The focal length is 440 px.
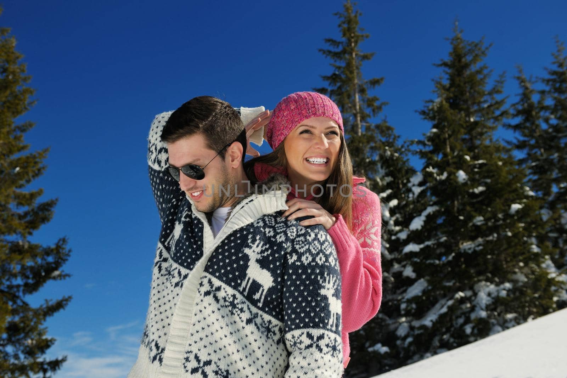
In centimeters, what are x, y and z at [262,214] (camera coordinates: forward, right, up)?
(184, -9, -11)

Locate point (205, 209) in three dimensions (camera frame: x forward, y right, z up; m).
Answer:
(1.98, -0.35, -0.09)

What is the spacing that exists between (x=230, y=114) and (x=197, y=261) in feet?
2.50

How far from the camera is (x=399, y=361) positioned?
1202 centimetres

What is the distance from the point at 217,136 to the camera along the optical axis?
205cm

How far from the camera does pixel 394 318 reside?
13.2 metres

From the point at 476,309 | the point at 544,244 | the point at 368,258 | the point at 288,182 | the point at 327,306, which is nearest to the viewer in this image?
the point at 327,306

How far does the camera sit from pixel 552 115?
20.0 m

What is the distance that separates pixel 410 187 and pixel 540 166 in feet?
33.3

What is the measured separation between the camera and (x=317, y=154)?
7.91 ft

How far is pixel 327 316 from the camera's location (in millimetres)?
1612

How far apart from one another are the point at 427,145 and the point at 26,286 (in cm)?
1266

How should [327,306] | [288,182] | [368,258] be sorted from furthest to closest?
[368,258] > [288,182] > [327,306]

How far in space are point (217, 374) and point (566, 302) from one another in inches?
621

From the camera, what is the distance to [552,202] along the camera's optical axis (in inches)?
742

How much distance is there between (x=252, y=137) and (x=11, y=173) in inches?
493

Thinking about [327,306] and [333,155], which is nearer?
[327,306]

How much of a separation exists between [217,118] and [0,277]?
12761mm

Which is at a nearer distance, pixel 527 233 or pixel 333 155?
pixel 333 155

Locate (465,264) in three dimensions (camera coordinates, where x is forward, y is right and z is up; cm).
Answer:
(1223, 503, -209)

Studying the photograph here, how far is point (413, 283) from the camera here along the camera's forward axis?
13094 mm

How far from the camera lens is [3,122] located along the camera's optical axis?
508 inches

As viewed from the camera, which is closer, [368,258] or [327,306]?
[327,306]
